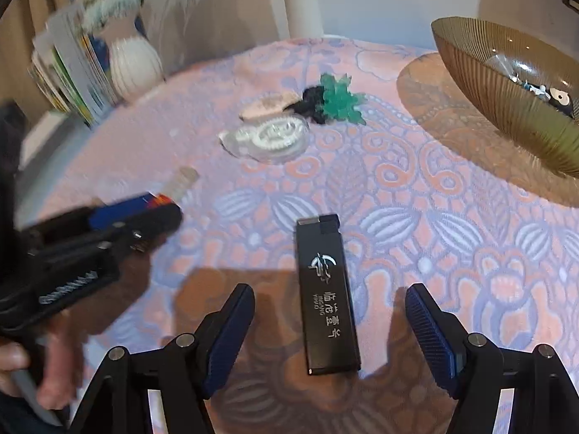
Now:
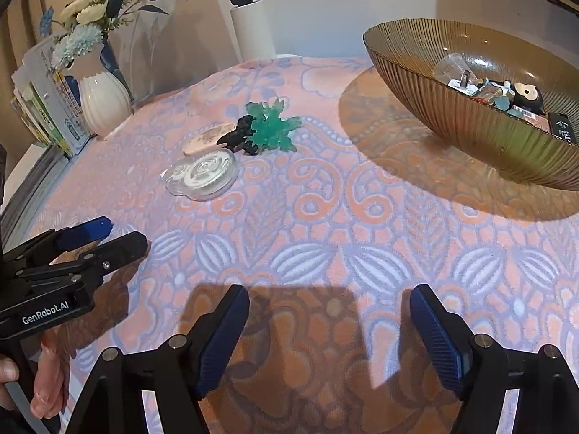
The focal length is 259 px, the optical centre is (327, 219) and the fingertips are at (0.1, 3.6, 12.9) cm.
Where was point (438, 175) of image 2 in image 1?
[495, 159]
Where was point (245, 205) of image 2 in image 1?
[323, 169]
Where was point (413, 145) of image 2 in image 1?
[471, 131]
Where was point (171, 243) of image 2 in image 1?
[241, 203]
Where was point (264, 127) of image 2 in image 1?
[337, 99]
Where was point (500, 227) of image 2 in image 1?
[546, 208]
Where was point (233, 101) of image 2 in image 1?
[288, 73]
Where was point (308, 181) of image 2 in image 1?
[383, 152]
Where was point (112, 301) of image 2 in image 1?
[166, 266]
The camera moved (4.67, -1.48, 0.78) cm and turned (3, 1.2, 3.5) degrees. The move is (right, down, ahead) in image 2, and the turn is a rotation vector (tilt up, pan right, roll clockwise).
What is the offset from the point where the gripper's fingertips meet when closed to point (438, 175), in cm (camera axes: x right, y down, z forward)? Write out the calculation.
Same point in image 1: (495, 159)
Lens distortion: too large to triangulate
Depth ≈ 15.9 cm
Right of the camera ≈ 7.3 cm
Down from the camera ≈ -2.9 cm
Offset = (right, down, depth) − fingertips = (7.3, -2.9, 15.9) − (0.1, 3.6, 12.9) = (7.2, -6.5, 3.0) cm
If I closed now, would that point be between the fingertips? no
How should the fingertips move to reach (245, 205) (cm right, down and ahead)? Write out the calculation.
Same point in image 1: (323, 169)
Lens distortion: small
Without the rotation = (323, 169) rotated by (-3, -1.2, -3.5) degrees = (315, 183)
Parallax in x = 315 − 245 = 70 px
Pixels from centre = 315 − 327 = -12 px
Depth = (focal length × move right − pixels from centre × move ahead) ÷ parallax = (259 × 4.67 − (-12) × 0.78) ÷ 70 = (1209.53 − (-9.36)) ÷ 70 = 1218.89 ÷ 70 = 17.4 cm
Right of the camera ≈ -5.7 cm
Down from the camera ≈ -1.0 cm
Offset = (right, down, depth) − fingertips = (-5.7, -1.0, 17.4) − (0.1, 3.6, 12.9) = (-5.8, -4.6, 4.5) cm
If I closed now, would that point be between the fingertips? no
